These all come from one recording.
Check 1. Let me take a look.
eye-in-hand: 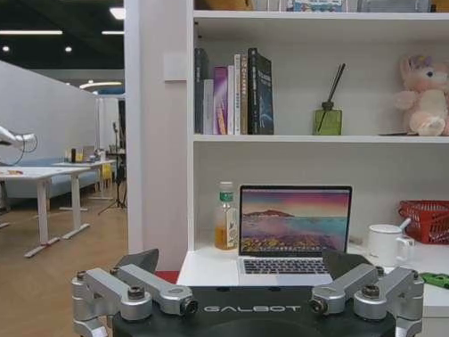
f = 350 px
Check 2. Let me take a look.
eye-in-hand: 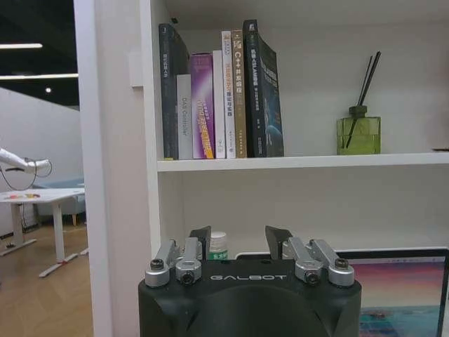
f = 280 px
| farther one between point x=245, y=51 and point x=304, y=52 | Point x=304, y=52 |
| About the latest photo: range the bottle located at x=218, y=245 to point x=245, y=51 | 0.37 m |
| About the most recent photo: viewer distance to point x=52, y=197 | 2.95 m |
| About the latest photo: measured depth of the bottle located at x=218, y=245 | 0.51 m |
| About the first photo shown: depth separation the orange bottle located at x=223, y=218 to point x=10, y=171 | 2.57 m |
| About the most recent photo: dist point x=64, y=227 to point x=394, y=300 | 5.06 m |
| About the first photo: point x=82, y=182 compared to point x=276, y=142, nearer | Point x=276, y=142 |
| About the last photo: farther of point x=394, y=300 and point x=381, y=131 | Point x=381, y=131 |
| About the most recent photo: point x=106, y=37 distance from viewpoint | 0.71 m |
